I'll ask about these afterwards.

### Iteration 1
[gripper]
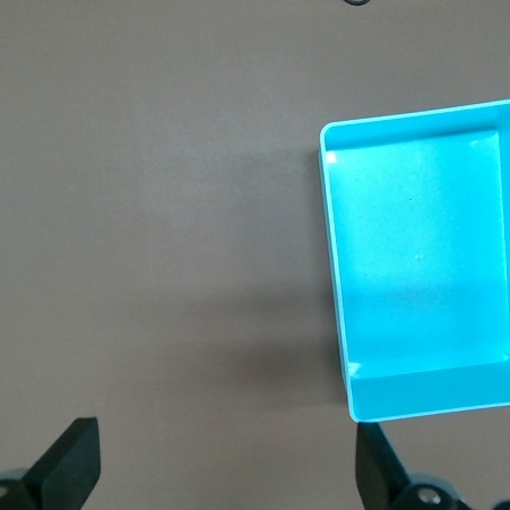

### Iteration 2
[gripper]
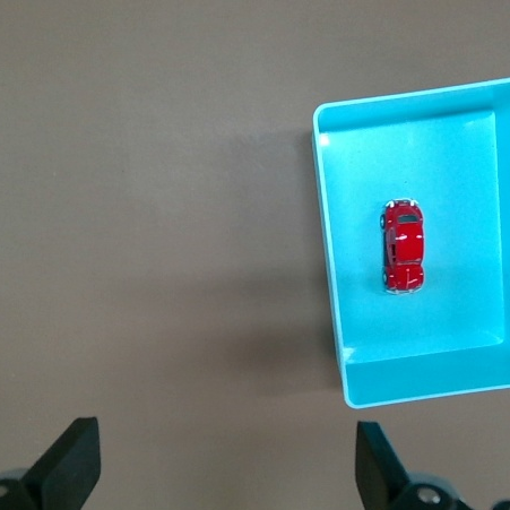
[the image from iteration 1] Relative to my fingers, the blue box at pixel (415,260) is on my right.
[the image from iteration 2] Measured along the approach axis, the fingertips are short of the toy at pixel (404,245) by 0.34 m.
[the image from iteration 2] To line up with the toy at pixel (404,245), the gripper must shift right.
